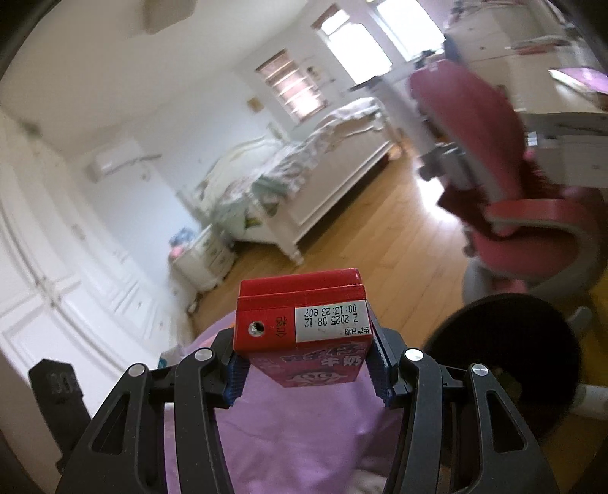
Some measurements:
[INFO] camera range to the point at (379, 283) (meters): 1.177
[INFO] camera depth of the point at (406, 258) (meters): 1.180
[INFO] purple cloth pixel: (296, 437)
[INFO] pixel of the red milk carton: (304, 327)
